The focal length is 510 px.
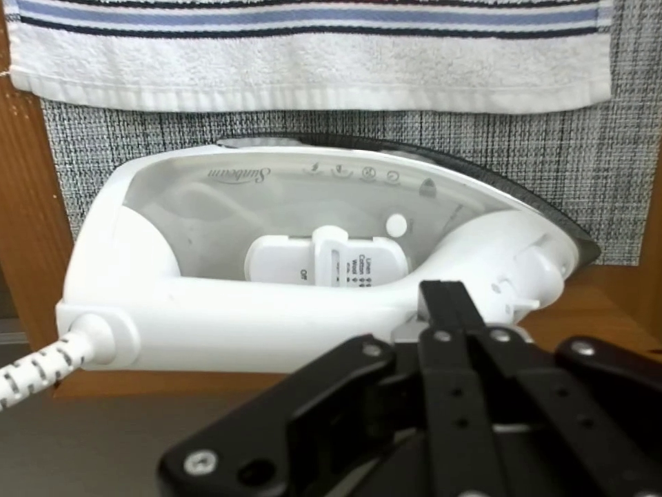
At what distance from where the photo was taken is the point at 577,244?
0.828ft

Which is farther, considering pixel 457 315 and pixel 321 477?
pixel 457 315

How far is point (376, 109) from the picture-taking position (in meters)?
0.257

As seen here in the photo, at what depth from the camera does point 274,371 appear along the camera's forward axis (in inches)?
7.10

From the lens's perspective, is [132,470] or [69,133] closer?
[69,133]

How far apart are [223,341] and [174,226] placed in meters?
0.078

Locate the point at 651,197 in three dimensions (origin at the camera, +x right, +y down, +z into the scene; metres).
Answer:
(0.172, -0.027, 0.264)

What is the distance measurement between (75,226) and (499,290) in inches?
9.55

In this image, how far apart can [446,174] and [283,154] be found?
0.078 meters

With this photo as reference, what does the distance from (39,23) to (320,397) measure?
0.257m

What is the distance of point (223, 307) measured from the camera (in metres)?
0.176

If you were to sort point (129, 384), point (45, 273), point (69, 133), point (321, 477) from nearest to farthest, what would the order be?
point (321, 477), point (69, 133), point (45, 273), point (129, 384)

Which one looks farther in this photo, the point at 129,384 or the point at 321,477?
the point at 129,384

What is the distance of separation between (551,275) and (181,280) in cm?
15.1

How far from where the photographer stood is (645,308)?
0.938 ft

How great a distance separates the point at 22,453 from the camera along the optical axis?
0.708 metres

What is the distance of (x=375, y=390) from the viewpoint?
118 mm

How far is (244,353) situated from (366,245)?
80 mm

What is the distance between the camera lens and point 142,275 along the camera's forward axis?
194mm

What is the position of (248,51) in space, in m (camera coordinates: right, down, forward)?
(-0.041, -0.099, 0.258)

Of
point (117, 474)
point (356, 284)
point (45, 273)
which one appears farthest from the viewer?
point (117, 474)

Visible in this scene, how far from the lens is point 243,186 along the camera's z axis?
9.52 inches

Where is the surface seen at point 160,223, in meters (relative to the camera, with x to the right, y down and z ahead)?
(-0.075, -0.011, 0.226)
